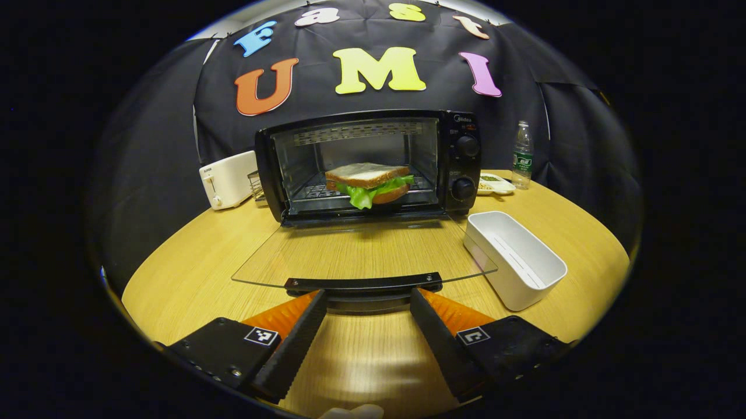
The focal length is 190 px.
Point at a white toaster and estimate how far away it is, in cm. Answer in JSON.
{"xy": [224, 175], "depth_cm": 36.6}
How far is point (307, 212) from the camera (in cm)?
28.0
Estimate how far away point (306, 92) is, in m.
0.496
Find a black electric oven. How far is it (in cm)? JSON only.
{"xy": [426, 140], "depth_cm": 26.8}
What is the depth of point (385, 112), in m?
0.202
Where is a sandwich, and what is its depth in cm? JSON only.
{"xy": [374, 184], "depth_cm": 23.2}
